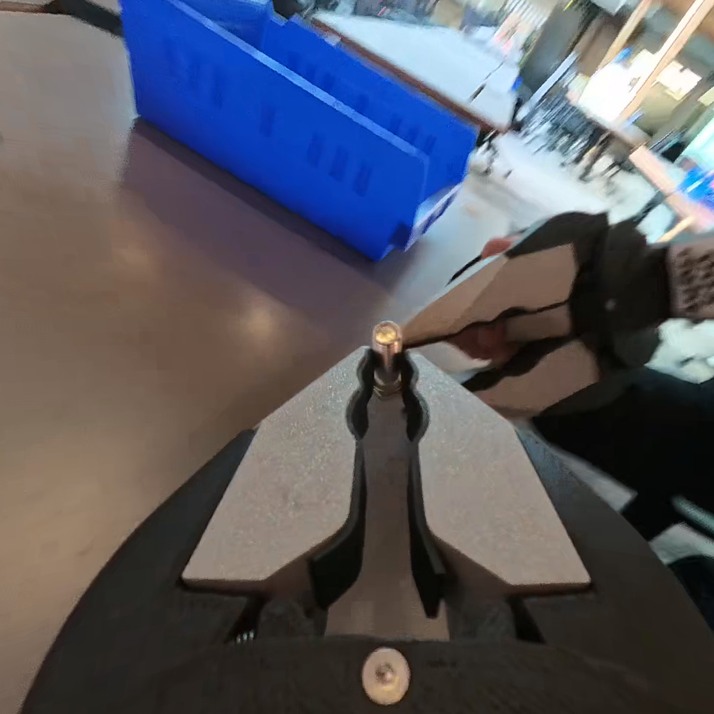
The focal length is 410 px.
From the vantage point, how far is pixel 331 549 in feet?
0.220

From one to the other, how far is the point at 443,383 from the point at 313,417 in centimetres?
3.6

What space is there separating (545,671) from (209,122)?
0.441 meters

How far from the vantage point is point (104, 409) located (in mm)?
202

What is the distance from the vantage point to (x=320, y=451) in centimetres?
8.9

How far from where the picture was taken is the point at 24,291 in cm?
23.5

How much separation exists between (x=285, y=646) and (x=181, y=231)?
32.1cm

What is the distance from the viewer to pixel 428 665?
0.047 metres

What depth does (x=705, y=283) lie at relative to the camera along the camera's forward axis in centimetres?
18.2

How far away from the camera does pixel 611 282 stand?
0.611 feet

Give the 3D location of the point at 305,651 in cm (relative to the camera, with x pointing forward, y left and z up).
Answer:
(5.0, 0.6, -3.8)

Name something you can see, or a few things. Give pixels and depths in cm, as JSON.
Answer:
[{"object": "brown tabletop", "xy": [60, 326], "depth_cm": 22.8}, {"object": "blue bin", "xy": [281, 114], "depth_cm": 34.9}, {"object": "bolt", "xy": [385, 352], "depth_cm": 13.5}]

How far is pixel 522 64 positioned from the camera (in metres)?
4.773

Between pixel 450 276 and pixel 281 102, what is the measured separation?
0.216m

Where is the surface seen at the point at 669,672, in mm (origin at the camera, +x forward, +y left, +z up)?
(47, -41, -41)
